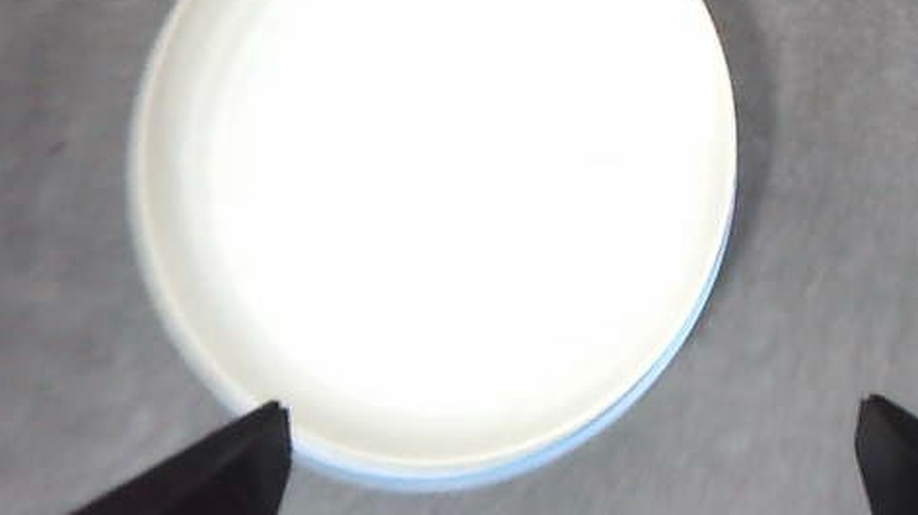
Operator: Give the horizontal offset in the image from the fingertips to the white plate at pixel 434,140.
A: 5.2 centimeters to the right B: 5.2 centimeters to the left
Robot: B
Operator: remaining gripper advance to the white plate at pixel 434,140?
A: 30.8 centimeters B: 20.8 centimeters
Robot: B
